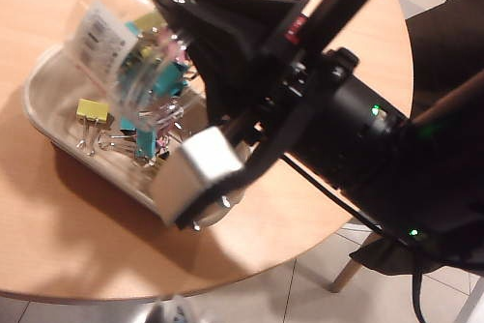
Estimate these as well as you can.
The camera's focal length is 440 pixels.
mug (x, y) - not found
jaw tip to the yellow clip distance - 30 centimeters
